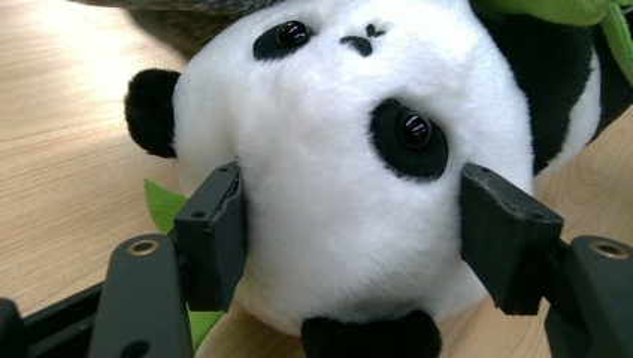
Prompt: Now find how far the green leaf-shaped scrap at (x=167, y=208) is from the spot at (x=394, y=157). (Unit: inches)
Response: 4.5

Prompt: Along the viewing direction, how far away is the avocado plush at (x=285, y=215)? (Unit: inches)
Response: Not in frame.

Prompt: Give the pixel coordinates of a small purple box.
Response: Not visible.

